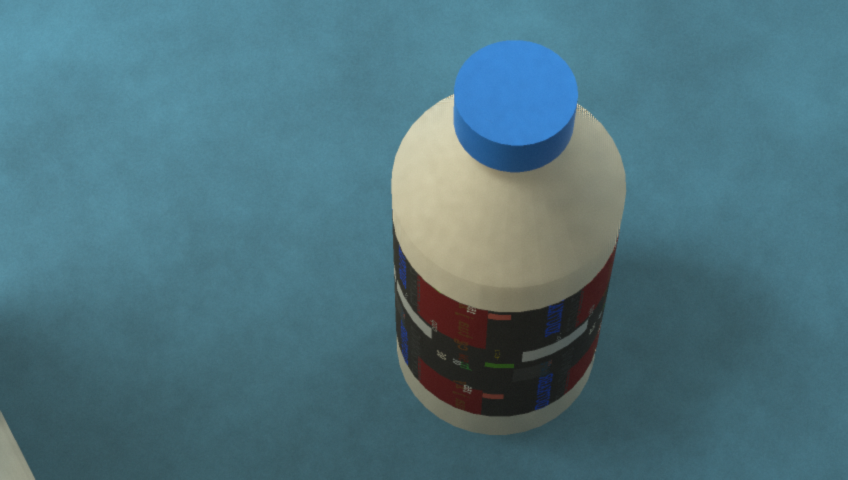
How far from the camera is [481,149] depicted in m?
0.452

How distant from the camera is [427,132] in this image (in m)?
0.483

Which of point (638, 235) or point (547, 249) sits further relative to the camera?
point (638, 235)

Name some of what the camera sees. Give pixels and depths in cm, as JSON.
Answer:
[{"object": "bottle", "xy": [504, 242], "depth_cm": 47.1}]

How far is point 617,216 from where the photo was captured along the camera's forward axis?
486 millimetres

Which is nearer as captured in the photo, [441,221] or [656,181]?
[441,221]

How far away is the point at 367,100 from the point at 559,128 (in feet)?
0.605

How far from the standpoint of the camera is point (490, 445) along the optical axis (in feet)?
1.859

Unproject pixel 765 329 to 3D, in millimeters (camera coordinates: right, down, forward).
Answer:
(107, 28, 584)

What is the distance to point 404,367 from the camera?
569 millimetres

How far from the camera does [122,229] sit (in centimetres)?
60.1

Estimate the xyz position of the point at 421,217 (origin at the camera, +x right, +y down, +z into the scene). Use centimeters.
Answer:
(-0.1, -0.6, 48.0)

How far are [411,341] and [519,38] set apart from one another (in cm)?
14.0

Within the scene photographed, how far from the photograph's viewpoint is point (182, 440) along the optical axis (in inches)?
22.34

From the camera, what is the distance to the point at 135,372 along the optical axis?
0.578m

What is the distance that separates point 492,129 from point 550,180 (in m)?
0.025

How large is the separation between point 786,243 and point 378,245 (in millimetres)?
131
